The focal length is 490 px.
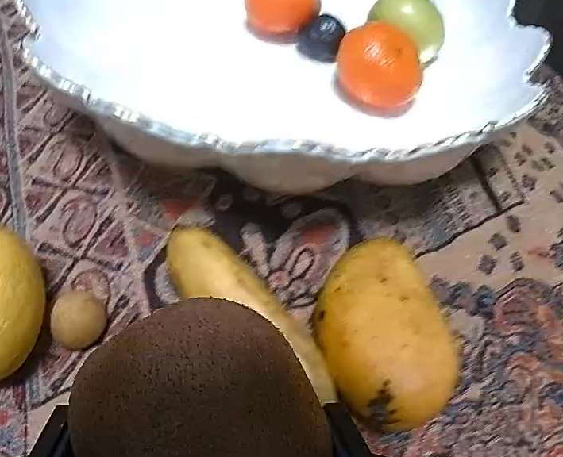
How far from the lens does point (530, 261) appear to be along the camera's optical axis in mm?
226

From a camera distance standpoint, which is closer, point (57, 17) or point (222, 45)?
point (57, 17)

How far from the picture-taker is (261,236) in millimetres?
217

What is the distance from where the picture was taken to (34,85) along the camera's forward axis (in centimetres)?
26.4

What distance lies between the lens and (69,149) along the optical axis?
238mm

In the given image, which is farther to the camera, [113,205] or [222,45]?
[222,45]

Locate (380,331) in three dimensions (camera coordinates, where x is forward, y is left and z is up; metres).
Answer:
(0.162, -0.034, -0.034)

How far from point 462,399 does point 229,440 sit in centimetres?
13.5

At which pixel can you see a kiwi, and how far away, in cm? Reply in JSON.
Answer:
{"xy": [202, 444], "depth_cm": 8.2}

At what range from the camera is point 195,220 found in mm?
220

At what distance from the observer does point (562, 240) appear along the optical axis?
0.232 m

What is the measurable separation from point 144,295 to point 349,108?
0.149 metres

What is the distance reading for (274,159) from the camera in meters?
0.162

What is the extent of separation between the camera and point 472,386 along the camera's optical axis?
187 mm

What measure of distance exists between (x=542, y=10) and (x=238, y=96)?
0.323m

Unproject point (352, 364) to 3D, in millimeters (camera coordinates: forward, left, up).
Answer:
(160, -25, -45)

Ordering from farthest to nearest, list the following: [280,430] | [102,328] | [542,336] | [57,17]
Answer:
[57,17] > [542,336] > [102,328] > [280,430]

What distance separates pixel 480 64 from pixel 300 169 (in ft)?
0.543
